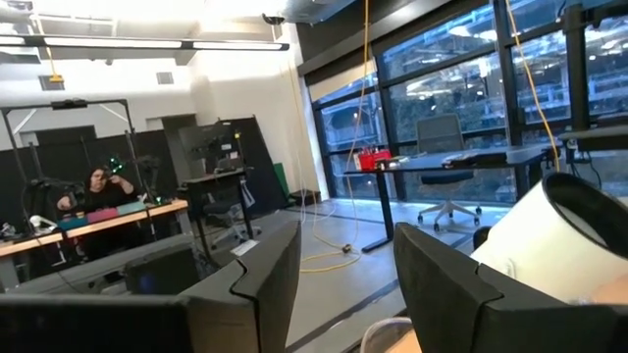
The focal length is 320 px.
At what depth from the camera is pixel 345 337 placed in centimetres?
178.5

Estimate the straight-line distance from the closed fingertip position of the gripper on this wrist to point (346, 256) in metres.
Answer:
2.923

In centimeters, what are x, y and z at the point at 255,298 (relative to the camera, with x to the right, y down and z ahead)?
(-1.1, 2.2, 5.9)

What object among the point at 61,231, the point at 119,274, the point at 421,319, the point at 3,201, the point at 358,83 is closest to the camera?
the point at 421,319

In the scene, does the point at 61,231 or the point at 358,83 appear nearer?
the point at 61,231

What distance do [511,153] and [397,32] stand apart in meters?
2.604

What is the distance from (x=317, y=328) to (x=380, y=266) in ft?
2.931

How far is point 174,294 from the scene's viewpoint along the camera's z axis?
2.412 meters

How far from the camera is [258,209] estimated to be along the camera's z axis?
5.069m

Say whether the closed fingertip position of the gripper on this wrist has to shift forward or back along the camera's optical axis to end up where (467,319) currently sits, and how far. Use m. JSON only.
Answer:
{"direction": "back", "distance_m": 0.047}

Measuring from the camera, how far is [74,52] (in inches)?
151.99

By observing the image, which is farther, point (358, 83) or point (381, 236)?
point (358, 83)

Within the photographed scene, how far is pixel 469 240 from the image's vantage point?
2.757 m

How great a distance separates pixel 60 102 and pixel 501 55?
160.43 inches

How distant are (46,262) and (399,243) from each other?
2911mm

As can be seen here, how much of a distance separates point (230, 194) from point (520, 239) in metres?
3.439

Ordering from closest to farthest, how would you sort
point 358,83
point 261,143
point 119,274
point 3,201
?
point 119,274 < point 3,201 < point 358,83 < point 261,143

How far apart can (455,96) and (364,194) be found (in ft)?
6.262

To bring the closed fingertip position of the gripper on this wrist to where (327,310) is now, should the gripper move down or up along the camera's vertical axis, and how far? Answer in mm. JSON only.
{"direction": "down", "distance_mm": 853}

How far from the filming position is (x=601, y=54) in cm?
265.6

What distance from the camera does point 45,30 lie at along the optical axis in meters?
3.283

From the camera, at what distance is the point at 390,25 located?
384.7 cm

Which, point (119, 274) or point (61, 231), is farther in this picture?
point (119, 274)

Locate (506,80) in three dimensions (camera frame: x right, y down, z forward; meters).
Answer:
(1.894, -0.989, 3.141)

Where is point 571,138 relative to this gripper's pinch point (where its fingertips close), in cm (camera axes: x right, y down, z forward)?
(82.5, -15.4, 92.0)

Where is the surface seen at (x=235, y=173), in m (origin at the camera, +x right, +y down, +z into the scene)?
(-0.778, -0.066, 3.055)

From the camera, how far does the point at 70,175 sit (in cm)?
323.2
